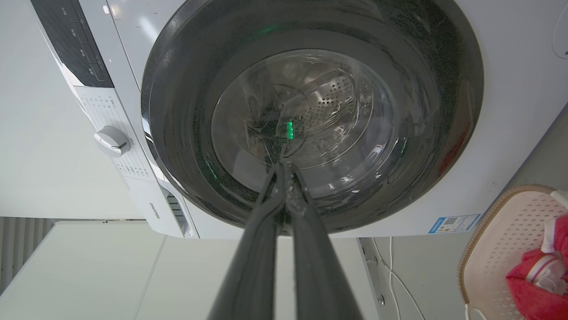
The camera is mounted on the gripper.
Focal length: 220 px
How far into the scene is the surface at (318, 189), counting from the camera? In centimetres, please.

Approximately 48.2 centimetres.

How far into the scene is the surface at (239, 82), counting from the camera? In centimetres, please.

Approximately 30.5 centimetres.

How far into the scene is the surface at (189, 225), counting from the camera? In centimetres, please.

Approximately 52.9 centimetres.

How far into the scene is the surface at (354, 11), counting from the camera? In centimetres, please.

Approximately 23.5 centimetres.

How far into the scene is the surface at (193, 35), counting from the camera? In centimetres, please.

Approximately 24.8 centimetres.

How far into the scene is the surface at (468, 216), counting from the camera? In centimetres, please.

Approximately 53.5 centimetres.

